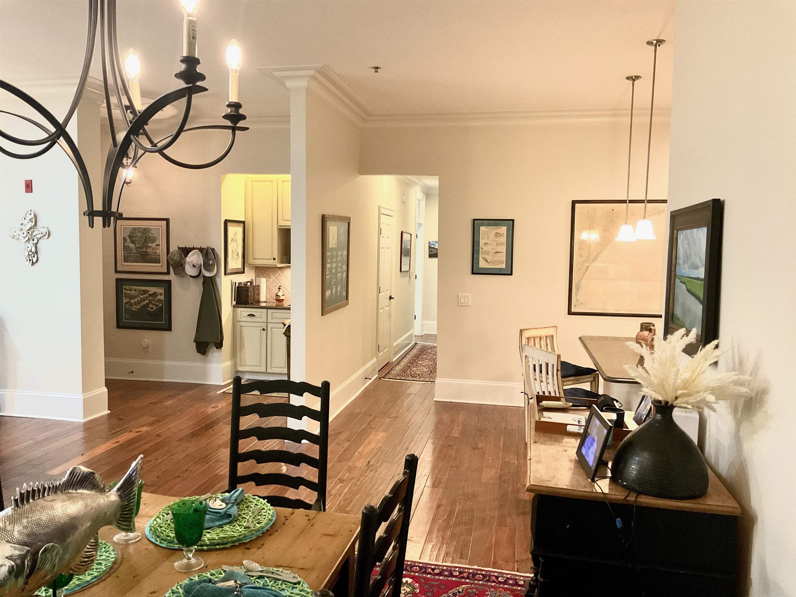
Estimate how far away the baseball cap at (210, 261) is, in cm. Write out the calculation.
Edges: (210, 246), (209, 277)
Physical size ≈ 34.1 cm
Apparent size = √((210 - 209)² + (277 - 246)²) = 31 px
Focal length ≈ 670 px
Distance from the camera = focal length · physical size / apparent size = 670 · 34.1 / 31 = 737.0 cm
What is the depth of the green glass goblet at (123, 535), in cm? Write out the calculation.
Edges: (116, 481), (119, 544)
Physical size ≈ 17.6 cm
Apparent size = √((119 - 116)² + (544 - 481)²) = 63 px
Distance from the camera = focal length · physical size / apparent size = 670 · 17.6 / 63 = 187.2 cm
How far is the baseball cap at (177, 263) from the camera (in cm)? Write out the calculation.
Edges: (178, 248), (178, 276)
Physical size ≈ 31.3 cm
Apparent size = 276 - 248 = 28 px
Distance from the camera = focal length · physical size / apparent size = 670 · 31.3 / 28 = 749.0 cm
